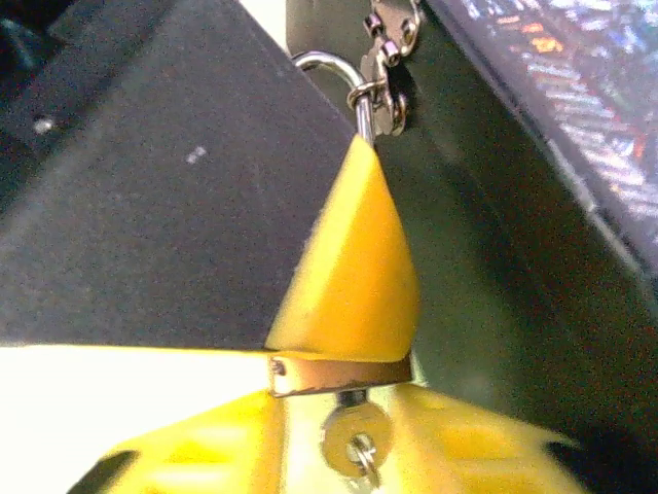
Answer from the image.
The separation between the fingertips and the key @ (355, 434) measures 0.5 inches.
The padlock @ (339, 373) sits 0.9 inches from the gripper's fingertips.
